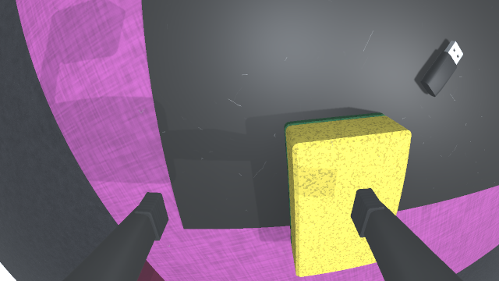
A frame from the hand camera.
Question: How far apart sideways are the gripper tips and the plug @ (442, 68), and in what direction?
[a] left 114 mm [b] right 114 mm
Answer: [b]

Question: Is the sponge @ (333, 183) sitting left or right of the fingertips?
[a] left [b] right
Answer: [b]

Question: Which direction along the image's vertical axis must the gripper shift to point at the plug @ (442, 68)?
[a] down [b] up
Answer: [b]

